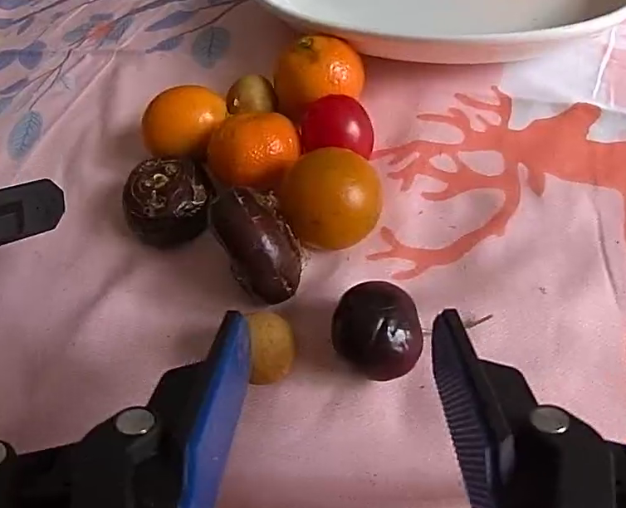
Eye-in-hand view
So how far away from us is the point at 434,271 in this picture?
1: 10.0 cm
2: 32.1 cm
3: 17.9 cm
3: 17.9 cm
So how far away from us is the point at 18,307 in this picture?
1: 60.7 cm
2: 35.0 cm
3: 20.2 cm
3: 20.2 cm
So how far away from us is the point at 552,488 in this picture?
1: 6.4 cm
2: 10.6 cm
1: 6.4 cm
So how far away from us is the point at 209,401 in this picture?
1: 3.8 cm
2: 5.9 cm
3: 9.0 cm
3: 9.0 cm
